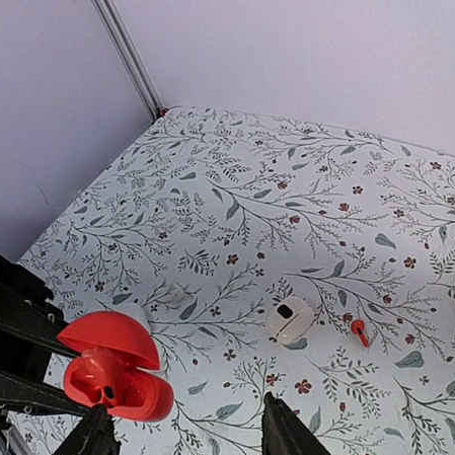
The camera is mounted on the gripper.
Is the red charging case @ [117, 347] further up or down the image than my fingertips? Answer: up
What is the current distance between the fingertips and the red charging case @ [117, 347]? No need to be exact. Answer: 4cm
